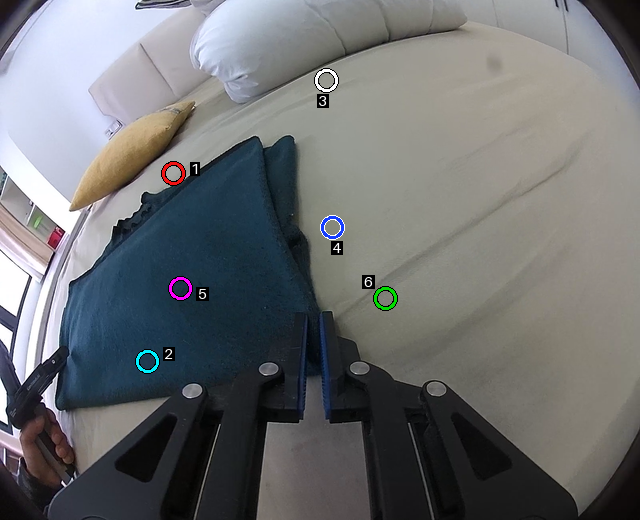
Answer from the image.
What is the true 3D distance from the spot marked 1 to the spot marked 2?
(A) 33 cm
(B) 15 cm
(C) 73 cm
A
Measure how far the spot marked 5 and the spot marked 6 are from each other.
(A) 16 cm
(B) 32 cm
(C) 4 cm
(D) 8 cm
A
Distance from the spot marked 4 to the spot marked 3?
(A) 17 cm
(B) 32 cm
B
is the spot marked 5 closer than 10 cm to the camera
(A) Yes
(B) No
B
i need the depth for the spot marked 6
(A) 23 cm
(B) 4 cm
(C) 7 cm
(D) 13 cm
D
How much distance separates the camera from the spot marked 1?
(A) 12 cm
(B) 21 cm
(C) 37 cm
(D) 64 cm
C
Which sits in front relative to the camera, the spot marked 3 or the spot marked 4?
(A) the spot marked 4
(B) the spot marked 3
A
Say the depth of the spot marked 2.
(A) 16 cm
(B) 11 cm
A
